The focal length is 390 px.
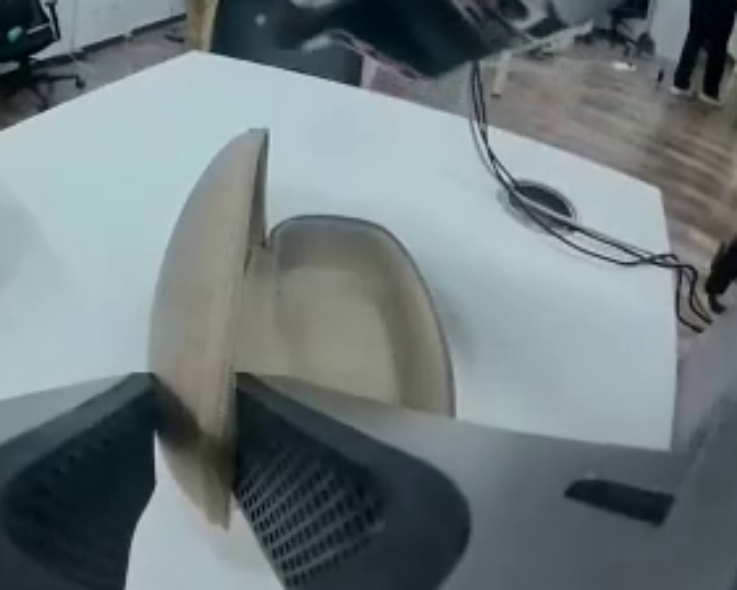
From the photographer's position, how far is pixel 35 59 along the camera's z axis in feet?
5.685

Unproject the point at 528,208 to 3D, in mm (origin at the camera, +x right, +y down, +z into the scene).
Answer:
(123, -60, 316)

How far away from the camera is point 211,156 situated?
0.988ft

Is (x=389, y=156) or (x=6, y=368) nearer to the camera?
(x=6, y=368)

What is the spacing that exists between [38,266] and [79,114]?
245mm

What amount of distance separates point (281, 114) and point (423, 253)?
8.54 inches

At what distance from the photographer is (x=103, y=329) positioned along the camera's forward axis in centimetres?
18.0

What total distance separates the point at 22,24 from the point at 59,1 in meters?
0.632

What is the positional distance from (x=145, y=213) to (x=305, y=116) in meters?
0.206

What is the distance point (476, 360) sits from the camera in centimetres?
22.3

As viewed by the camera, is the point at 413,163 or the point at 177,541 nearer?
the point at 177,541

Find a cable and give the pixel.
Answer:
(580, 237)

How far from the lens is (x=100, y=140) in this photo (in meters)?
0.290

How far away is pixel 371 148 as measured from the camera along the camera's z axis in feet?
1.143

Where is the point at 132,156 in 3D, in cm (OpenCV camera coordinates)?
(-19.6, -11.5, 28.1)

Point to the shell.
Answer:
[358, 315]

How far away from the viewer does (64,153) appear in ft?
0.873

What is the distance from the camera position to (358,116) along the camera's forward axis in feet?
1.272

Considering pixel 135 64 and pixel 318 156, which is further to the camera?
pixel 135 64
